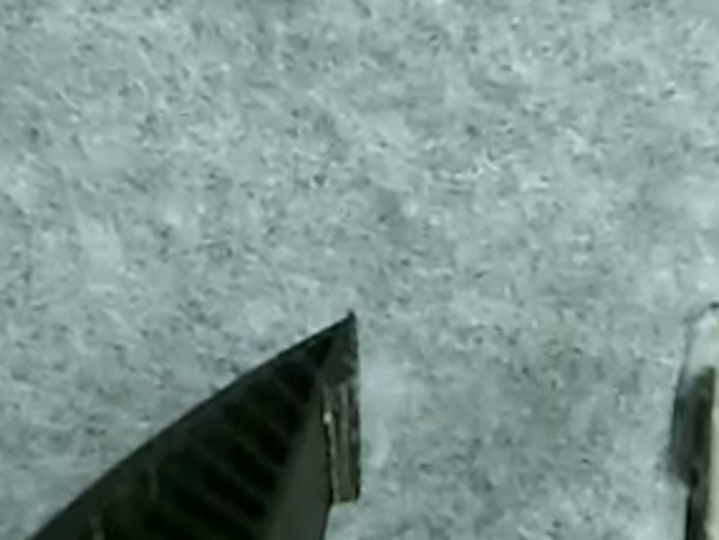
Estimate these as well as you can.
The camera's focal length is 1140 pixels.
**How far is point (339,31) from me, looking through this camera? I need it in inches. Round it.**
5 in or so.

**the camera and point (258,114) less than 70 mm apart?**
No

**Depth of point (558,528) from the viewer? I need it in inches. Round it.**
6 in.

